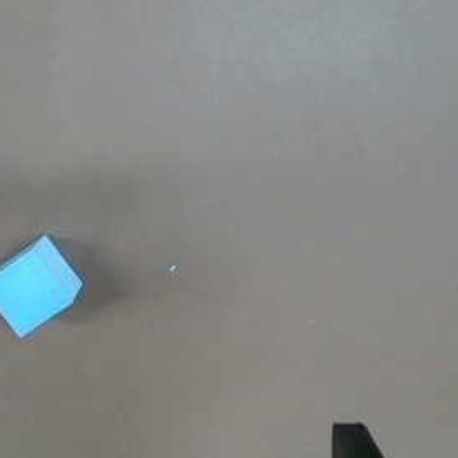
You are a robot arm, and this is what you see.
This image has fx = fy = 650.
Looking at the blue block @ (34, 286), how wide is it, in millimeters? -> Looks like 74 millimeters.
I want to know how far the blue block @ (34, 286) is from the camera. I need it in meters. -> 0.575 meters from the camera.
